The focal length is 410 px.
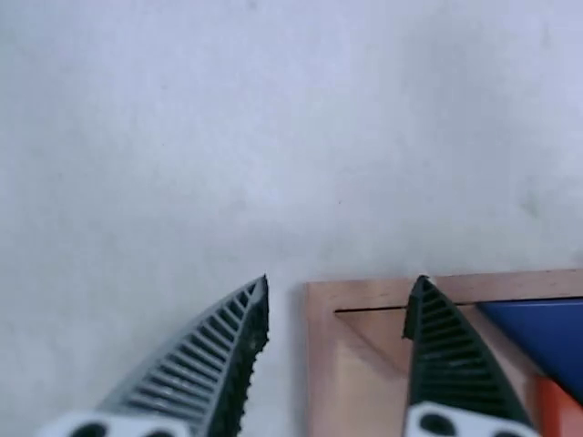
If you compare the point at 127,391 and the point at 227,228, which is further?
the point at 227,228

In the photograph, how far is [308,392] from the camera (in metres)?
0.144

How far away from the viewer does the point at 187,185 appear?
15.4 cm

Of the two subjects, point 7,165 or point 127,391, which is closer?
point 127,391

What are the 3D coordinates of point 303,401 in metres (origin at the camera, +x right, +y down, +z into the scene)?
(0.004, 0.065, 0.147)

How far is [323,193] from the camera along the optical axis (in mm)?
156

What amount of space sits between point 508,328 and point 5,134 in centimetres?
19.5

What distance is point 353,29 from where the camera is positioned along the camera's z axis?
0.540ft

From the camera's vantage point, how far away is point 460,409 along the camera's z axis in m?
0.078

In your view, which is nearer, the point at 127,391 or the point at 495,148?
the point at 127,391

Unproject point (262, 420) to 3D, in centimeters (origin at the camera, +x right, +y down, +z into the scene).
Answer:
(-1.0, 7.1, 14.5)

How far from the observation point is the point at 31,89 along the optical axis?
0.155 meters

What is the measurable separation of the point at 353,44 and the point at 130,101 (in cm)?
8.9

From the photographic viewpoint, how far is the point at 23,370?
0.143 meters

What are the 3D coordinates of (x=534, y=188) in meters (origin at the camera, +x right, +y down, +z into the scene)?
(0.094, -0.012, 0.161)

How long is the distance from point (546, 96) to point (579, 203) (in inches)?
1.76

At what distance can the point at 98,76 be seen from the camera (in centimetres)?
15.7

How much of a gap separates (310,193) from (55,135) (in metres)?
0.097

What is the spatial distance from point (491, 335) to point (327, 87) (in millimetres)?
111

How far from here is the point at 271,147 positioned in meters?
0.157

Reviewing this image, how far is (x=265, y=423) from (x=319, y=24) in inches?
5.98
